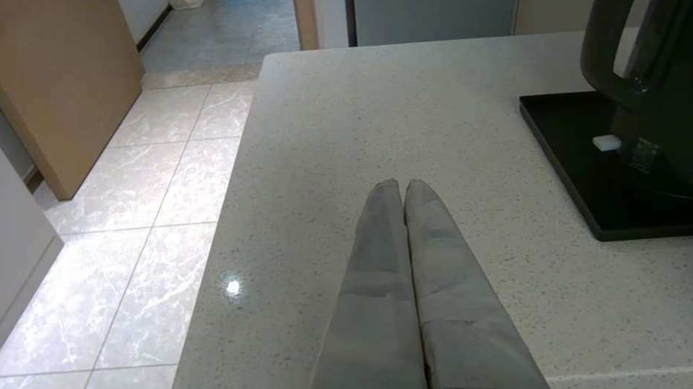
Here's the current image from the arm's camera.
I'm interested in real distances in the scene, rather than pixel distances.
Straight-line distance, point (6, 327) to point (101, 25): 162.4 cm.
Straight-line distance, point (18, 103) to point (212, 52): 169.0 cm.
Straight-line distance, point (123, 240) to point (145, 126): 91.9 cm.
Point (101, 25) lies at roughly 248.9 cm from the camera.
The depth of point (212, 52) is 330.6 cm.
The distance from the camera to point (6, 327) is 149.0 cm.
